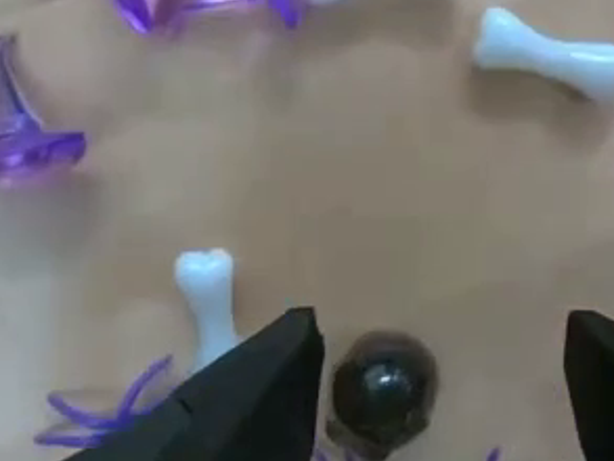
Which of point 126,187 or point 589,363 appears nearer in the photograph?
point 589,363

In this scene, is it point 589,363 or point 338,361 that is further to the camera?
point 338,361

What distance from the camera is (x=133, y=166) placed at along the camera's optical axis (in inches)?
4.64

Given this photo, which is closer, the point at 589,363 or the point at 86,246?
the point at 589,363

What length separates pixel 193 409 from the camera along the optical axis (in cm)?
7.3

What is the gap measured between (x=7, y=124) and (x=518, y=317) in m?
0.093

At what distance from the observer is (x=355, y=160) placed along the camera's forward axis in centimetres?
11.5

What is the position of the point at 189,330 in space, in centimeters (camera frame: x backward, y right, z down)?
(-12.3, -2.0, 1.7)

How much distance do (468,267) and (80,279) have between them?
67 mm

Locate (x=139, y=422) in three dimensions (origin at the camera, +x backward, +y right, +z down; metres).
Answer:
(-0.071, -0.017, 0.019)

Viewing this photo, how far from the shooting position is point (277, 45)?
4.44 inches

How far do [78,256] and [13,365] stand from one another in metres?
0.023

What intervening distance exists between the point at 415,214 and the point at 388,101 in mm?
20

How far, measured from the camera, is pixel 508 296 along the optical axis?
4.63 inches

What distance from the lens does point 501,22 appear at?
0.107 metres

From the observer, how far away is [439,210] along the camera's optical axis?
0.116 metres

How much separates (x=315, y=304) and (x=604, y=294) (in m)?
0.052

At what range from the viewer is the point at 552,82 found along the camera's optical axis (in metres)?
0.111

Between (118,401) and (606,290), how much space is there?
0.089 metres

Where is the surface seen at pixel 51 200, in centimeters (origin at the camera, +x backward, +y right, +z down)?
(-12.0, -4.2, -0.5)

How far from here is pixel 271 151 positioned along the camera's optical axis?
0.116 m
